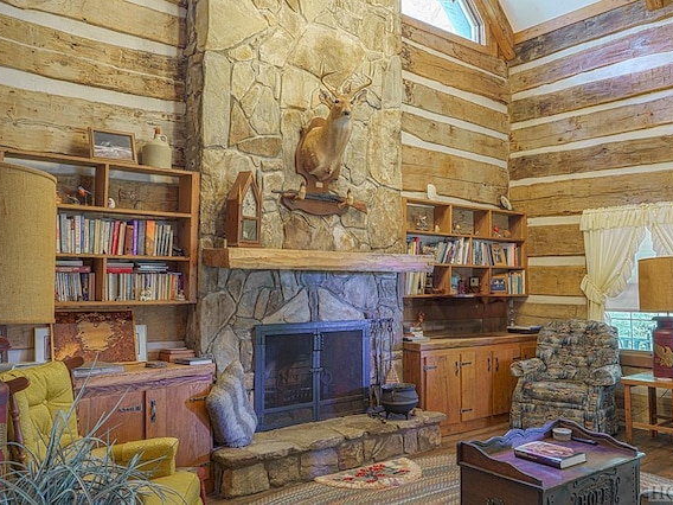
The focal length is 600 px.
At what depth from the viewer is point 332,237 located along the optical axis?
4.92m

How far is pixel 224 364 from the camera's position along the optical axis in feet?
14.1

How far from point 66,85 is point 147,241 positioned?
117 cm

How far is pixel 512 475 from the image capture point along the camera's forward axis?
2.72 meters

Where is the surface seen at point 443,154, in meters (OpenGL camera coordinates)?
(1.12, 1.02, -6.22)

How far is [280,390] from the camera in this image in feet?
15.0

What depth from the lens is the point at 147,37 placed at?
173 inches

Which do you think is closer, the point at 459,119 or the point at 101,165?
the point at 101,165

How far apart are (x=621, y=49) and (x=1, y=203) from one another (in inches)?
241

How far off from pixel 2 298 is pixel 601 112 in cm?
604

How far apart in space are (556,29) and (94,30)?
15.5 feet

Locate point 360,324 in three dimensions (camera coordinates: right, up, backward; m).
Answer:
(0.21, -0.61, -5.09)

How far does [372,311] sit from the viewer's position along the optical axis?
5.17 meters

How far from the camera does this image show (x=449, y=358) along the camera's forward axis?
17.7ft

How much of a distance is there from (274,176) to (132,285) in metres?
1.34

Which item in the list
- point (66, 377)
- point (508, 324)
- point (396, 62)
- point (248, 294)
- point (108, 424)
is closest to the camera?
point (66, 377)

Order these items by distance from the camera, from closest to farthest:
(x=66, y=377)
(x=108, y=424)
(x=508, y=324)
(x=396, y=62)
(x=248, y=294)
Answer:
1. (x=66, y=377)
2. (x=108, y=424)
3. (x=248, y=294)
4. (x=396, y=62)
5. (x=508, y=324)

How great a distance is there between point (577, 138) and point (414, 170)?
1.81 metres

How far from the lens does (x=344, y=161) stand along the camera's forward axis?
5.04 meters

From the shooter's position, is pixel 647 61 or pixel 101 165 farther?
pixel 647 61

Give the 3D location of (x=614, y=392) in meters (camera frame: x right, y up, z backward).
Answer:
(2.56, -1.30, -5.46)

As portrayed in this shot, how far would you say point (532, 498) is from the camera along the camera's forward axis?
8.61ft
